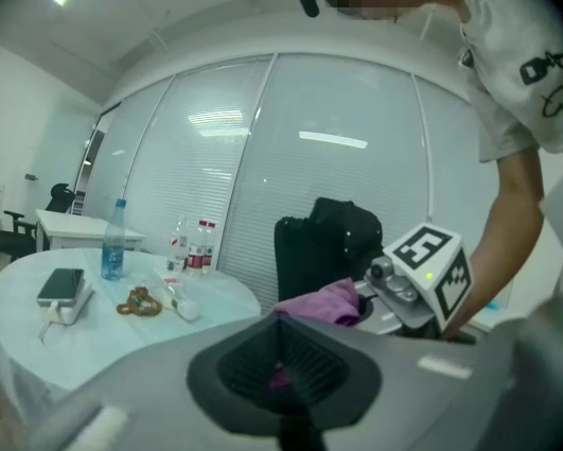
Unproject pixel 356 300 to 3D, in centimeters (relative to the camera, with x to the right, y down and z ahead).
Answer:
(9.1, 8.8, 17.1)

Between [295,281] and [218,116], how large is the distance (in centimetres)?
120.6

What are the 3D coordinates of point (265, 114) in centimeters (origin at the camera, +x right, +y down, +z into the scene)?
(-9.4, -74.1, 94.8)

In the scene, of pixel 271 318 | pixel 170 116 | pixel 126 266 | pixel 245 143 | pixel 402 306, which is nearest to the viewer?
pixel 271 318

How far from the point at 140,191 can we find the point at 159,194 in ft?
0.843

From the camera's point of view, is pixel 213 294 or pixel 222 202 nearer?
pixel 213 294

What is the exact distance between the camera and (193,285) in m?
0.491

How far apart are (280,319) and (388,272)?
0.139 metres

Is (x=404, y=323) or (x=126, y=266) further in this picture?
(x=126, y=266)

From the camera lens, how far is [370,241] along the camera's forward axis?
2.070ft

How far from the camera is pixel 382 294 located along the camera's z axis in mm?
158

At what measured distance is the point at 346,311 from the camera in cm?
13.6

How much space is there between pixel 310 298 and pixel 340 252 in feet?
1.622

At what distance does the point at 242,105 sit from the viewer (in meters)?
0.981

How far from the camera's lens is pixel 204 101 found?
1047 mm

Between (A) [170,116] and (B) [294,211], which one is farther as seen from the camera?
(A) [170,116]

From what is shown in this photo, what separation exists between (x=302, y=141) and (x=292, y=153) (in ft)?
0.328

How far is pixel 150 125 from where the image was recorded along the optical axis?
111.5 centimetres

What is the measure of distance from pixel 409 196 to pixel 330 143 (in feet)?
1.796

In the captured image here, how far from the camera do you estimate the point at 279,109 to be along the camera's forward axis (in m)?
0.940

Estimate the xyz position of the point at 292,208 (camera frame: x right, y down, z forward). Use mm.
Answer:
(57, -91, 854)

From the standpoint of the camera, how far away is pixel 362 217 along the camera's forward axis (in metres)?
0.660

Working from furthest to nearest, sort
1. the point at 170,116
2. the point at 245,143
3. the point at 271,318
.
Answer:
the point at 170,116, the point at 245,143, the point at 271,318
